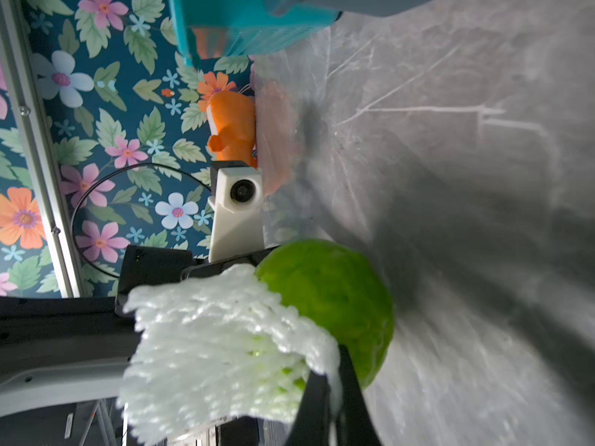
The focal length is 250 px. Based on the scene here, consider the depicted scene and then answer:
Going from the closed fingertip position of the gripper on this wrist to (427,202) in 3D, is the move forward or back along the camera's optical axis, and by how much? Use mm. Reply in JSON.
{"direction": "forward", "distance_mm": 20}

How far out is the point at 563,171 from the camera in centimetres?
6.5

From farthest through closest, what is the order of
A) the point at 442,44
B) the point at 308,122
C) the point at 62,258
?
1. the point at 62,258
2. the point at 308,122
3. the point at 442,44

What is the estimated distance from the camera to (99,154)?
574mm

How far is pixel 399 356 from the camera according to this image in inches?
5.66

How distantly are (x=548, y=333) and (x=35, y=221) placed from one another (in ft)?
2.615

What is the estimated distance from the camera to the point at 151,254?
0.934 ft

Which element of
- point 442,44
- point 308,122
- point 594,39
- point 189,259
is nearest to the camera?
point 594,39

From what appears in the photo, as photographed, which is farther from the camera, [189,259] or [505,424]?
[189,259]

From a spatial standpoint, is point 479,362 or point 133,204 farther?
point 133,204

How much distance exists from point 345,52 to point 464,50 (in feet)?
0.349

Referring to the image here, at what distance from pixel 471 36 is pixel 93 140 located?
2.242 feet

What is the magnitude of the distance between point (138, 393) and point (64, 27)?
0.660 meters

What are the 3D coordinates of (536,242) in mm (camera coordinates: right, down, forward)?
(78, 6, 74)

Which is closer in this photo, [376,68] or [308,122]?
[376,68]

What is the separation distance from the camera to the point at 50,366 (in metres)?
0.267

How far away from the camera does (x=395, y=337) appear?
14.6 cm

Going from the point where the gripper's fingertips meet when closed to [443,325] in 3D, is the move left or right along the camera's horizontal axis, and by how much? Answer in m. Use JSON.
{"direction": "right", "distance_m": 0.057}

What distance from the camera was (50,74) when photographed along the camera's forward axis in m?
0.510

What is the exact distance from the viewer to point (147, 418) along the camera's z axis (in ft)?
0.317

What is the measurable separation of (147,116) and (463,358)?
0.675 metres

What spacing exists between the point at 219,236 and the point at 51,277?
2.045 feet

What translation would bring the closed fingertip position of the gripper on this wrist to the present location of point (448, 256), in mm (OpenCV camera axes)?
(57, -35, 11)

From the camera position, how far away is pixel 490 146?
0.085 metres

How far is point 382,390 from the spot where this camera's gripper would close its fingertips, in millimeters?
100

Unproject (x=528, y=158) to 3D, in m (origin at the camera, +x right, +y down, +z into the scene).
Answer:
(0.076, -0.020, 0.074)

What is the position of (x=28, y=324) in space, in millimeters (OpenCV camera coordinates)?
(-243, 86, 260)
